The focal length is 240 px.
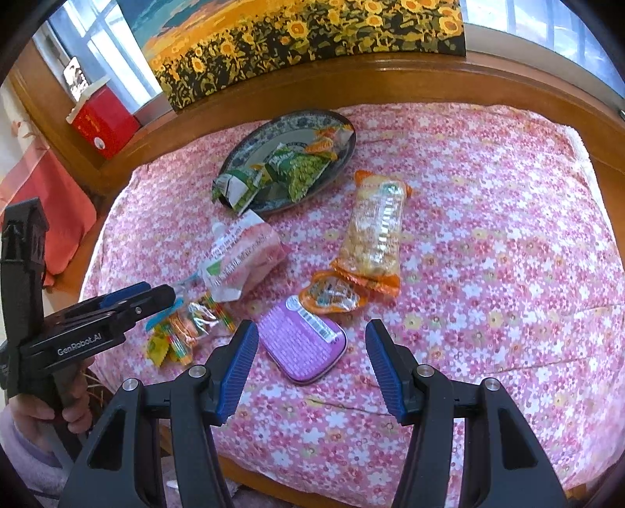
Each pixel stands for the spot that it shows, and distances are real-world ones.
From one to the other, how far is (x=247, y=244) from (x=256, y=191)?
3.27 inches

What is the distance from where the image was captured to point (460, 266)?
15.1 cm

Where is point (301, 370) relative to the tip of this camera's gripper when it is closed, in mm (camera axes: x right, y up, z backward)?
(-8, -31, -11)

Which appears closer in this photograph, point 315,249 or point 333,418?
point 333,418

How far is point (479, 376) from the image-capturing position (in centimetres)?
11.2

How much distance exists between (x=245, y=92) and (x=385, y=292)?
321 mm

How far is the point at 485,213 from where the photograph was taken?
0.534 ft

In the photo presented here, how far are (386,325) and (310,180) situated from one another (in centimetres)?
14.1

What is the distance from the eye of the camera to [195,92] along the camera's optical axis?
0.303 meters

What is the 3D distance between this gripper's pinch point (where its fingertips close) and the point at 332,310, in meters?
0.029

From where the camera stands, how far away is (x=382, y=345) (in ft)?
0.304

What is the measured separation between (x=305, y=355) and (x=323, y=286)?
0.050 metres

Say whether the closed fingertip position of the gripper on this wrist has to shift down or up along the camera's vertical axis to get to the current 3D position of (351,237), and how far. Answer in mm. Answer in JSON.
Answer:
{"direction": "up", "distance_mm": 54}

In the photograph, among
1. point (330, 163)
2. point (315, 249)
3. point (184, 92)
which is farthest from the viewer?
point (184, 92)

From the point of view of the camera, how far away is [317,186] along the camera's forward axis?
209mm

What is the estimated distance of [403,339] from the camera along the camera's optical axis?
14.5 cm

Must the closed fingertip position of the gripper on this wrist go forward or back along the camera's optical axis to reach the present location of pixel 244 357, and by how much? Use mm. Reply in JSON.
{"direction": "back", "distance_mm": 34}

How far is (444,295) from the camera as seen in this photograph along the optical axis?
5.84 inches

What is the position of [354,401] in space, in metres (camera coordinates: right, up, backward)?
(0.025, -0.085, -0.127)

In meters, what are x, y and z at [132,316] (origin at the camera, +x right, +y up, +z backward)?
(-0.127, -0.039, -0.131)

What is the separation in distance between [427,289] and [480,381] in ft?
0.249

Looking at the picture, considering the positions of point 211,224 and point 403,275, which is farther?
point 211,224

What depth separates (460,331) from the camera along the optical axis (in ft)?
0.433

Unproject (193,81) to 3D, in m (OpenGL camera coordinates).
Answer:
(-0.202, 0.305, -0.282)

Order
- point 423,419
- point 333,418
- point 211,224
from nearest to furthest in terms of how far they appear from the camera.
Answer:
point 423,419 < point 333,418 < point 211,224

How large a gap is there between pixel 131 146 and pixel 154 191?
0.173m

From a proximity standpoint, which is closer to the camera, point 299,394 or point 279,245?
point 299,394
